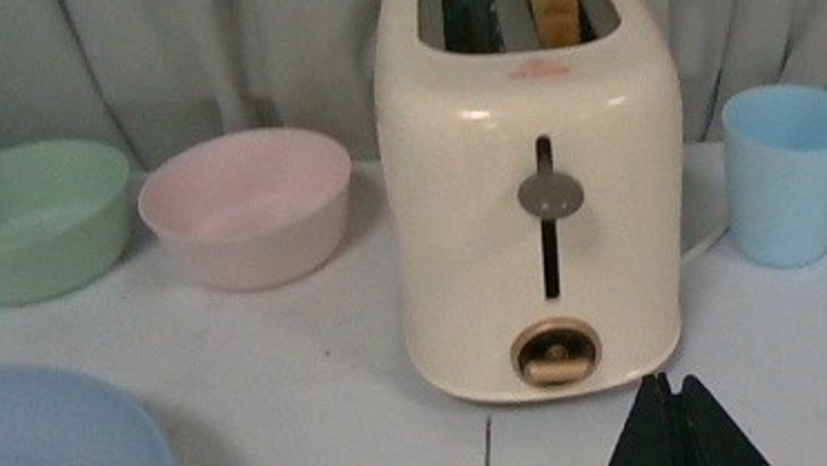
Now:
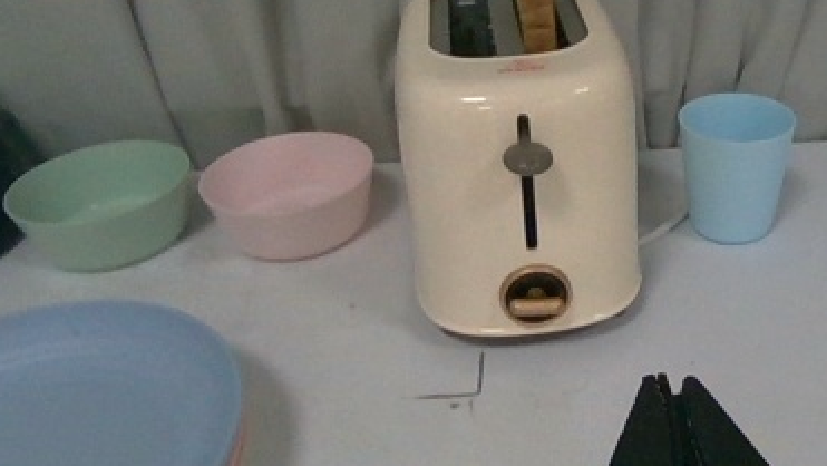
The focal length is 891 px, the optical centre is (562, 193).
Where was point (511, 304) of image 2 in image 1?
[526, 366]
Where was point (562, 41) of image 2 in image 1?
[587, 31]
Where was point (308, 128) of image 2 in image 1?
[273, 123]
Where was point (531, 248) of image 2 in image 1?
[552, 299]
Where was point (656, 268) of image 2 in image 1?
[695, 302]
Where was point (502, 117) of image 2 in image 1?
[515, 137]
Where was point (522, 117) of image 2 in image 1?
[542, 139]
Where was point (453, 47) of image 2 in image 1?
[448, 38]
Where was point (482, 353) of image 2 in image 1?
[489, 420]
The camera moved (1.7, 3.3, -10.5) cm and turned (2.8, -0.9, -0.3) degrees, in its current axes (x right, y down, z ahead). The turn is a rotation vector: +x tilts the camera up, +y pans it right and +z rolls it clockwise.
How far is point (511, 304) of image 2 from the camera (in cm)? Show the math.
Match in image 1: (526, 366)
Lens distortion: small
Corrected for the turn = (526, 366) rotated by (-2.8, 0.9, 0.3) degrees = (539, 411)
Shift in y = 411 - 304 = 107 px
Pixels from centre = 411 - 193 = 218 px
Depth = (focal length × move down - pixels from centre × move ahead) / shift = (891 × 3.3 - 218 × (-10.5)) / 107 = (2940.3 - (-2289)) / 107 = 5229.3 / 107 = 48.9 cm
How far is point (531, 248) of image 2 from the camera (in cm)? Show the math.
Match in image 1: (552, 299)
Lens distortion: small
Corrected for the turn = (552, 299) rotated by (-2.8, 0.9, 0.3) degrees = (565, 343)
Shift in y = 343 - 248 = 95 px
Pixels from centre = 343 - 193 = 150 px
Depth = (focal length × move down - pixels from centre × move ahead) / shift = (891 × 3.3 - 150 × (-10.5)) / 95 = (2940.3 - (-1575)) / 95 = 4515.3 / 95 = 47.5 cm
